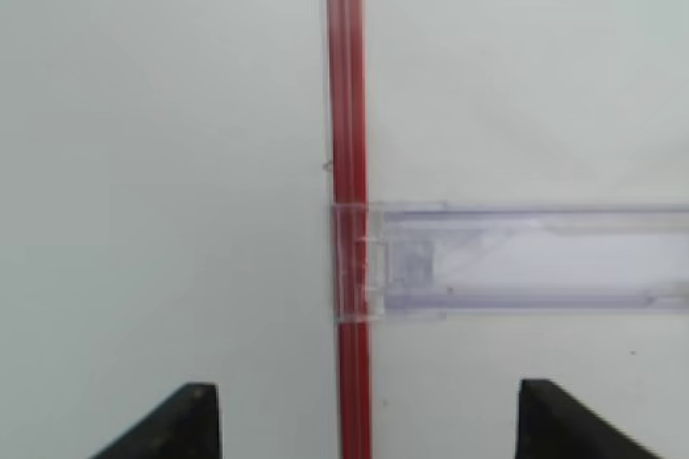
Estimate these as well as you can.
The red strip lies roughly 4.2 inches from the fingertips.
